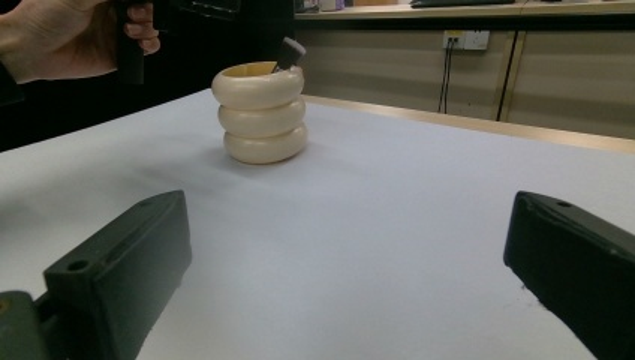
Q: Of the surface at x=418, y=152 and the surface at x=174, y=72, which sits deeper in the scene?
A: the surface at x=174, y=72
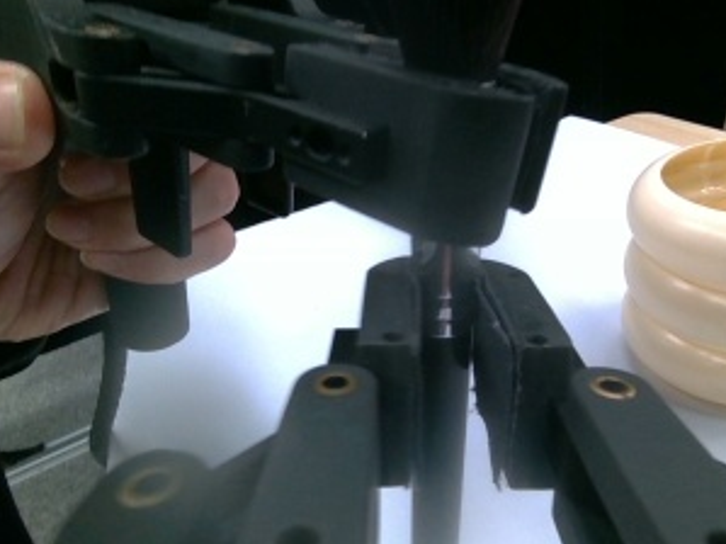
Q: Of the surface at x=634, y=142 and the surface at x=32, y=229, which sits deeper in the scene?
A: the surface at x=634, y=142
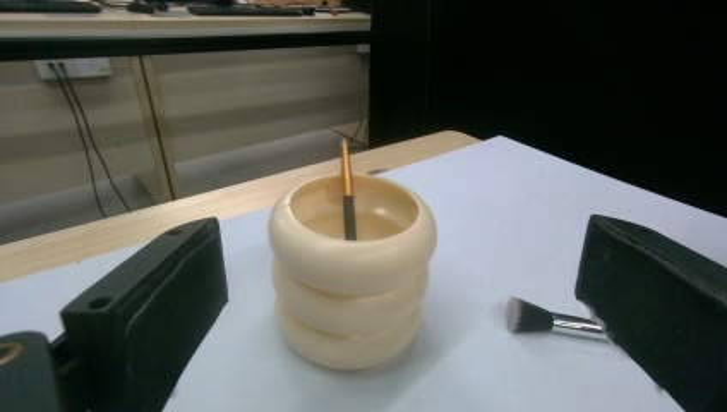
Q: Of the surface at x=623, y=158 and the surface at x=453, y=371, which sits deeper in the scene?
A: the surface at x=623, y=158
